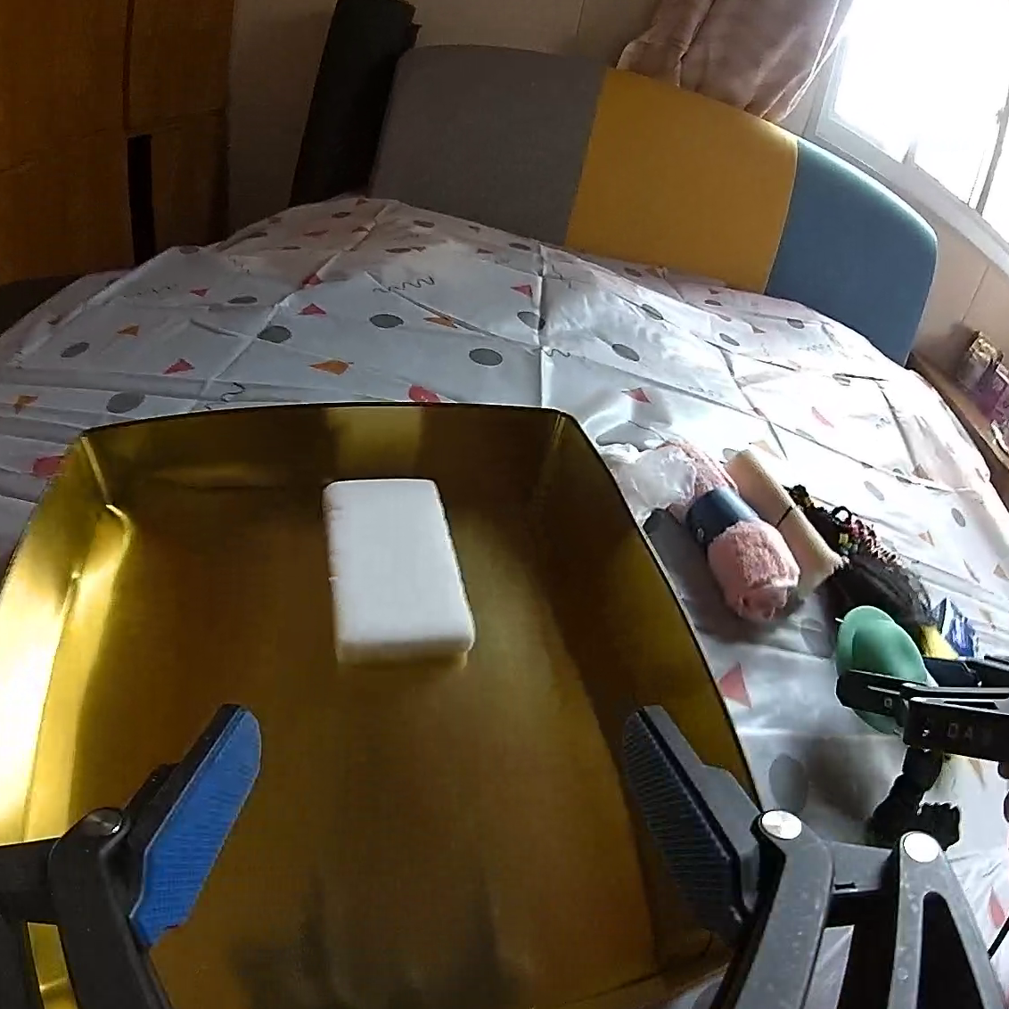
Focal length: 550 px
I'd like to know the distance between the gold-lined box at (34, 561) and the white foam block at (397, 585). (Unit: metres) Digits only.
0.167
Not the length, the width: how wide is the white foam block in metres? Digits only.
0.058
Can you tell how far the white foam block is from the camera in metres? Digits only.
0.233
What's the camera's distance to the gold-lined box in metres? Digits only.
0.196
